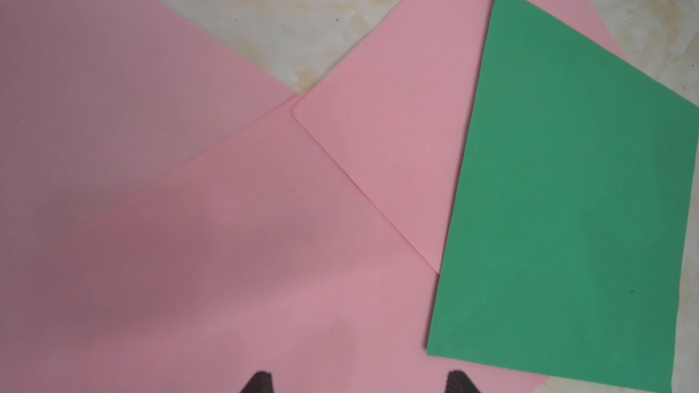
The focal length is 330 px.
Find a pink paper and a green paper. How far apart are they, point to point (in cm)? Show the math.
Pink paper: pixel (387, 114), depth: about 16.0 cm
Green paper: pixel (558, 296), depth: about 18.9 cm
Offset in the image plane: about 13.5 cm
Depth offset = 18.9 - 16.0 = 2.9 cm
Straight-line distance = sqrt(offset in the image plane^2 + depth offset^2) = sqrt(13.5^2 + 2.9^2) = 13.8 cm
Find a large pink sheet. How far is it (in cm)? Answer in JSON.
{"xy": [68, 382], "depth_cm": 11.5}
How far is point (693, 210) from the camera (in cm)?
23.6
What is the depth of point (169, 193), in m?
0.128
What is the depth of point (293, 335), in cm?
14.1
